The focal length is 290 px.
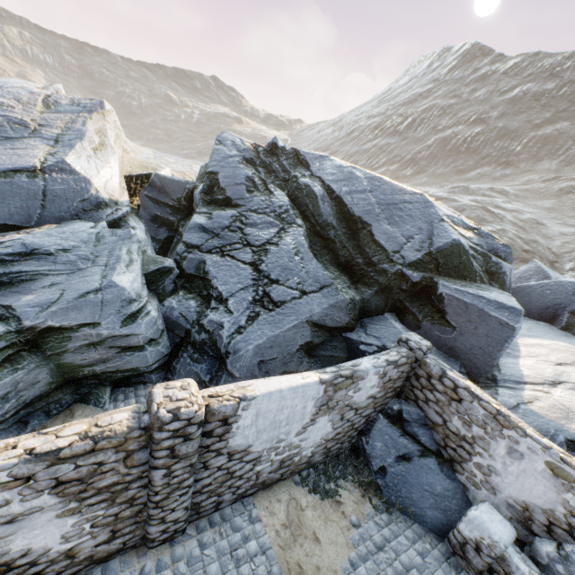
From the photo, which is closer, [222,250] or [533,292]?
[222,250]

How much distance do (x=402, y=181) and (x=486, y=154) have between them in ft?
57.7

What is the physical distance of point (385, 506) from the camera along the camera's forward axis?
671cm

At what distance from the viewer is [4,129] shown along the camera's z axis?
35.6ft

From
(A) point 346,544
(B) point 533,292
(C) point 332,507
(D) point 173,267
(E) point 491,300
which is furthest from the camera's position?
(B) point 533,292

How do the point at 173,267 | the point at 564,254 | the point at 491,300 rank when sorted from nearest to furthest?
the point at 491,300 < the point at 173,267 < the point at 564,254

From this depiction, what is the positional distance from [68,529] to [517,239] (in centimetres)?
3438

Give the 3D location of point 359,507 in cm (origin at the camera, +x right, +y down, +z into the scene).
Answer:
(165, 502, 657)

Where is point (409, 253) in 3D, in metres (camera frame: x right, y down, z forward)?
(4.13, -1.14, 9.75)

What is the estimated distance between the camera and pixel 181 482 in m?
4.64

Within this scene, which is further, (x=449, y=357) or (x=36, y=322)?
(x=449, y=357)

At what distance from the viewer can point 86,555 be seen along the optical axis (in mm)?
4535

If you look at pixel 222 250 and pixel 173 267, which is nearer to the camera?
pixel 222 250

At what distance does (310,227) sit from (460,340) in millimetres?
6359

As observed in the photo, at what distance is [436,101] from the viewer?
75.4m

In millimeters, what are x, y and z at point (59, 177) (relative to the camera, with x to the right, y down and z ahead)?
(-7817, -3777, 9867)

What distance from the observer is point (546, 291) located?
1263 cm

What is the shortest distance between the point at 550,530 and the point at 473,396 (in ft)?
8.32

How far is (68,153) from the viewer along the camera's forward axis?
10430 mm

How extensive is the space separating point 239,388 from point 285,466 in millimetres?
2881

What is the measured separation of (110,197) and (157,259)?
11.9ft

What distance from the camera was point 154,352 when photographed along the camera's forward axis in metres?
8.02

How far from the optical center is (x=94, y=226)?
9367 mm
